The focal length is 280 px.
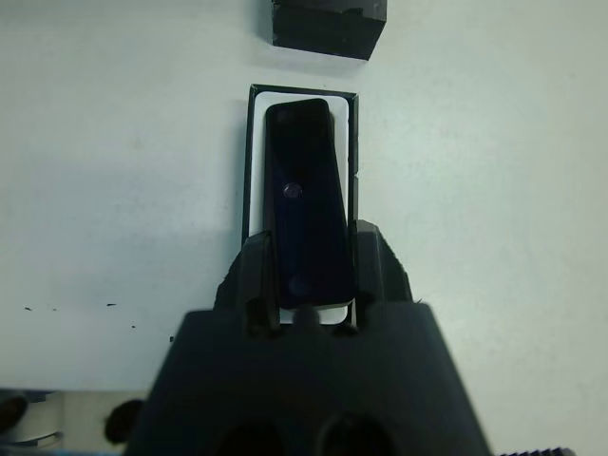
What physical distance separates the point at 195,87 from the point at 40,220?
0.097 meters

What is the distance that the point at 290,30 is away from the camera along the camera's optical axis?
0.136 metres

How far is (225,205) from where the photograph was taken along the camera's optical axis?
13.8 centimetres

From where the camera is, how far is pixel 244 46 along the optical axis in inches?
5.72

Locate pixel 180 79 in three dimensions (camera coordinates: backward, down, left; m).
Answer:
(-0.141, -0.082, 0.067)

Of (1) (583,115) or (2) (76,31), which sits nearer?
(2) (76,31)

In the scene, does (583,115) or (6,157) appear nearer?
(6,157)

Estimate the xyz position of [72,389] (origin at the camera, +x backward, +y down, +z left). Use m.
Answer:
(-0.125, 0.066, 0.109)

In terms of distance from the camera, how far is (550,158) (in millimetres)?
157

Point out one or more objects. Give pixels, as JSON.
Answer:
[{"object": "box", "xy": [255, 133]}]

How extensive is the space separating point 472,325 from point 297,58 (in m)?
0.166

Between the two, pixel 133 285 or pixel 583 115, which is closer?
pixel 133 285

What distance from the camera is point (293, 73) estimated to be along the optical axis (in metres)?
0.147

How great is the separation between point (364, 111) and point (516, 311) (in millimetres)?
132

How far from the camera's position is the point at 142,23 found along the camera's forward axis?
0.141m

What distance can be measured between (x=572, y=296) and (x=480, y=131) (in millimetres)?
103

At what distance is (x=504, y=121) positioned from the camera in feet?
0.515

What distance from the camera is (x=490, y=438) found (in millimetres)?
140
